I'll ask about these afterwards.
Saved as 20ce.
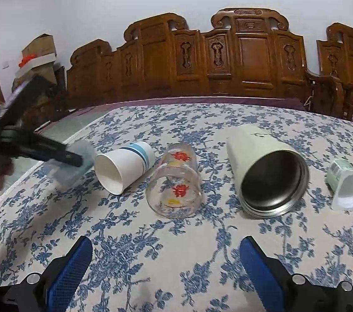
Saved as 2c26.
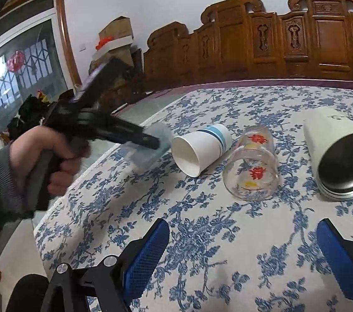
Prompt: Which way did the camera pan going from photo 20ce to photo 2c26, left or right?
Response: left

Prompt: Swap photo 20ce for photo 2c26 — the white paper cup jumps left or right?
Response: right

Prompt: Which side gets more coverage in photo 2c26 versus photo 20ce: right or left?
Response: left

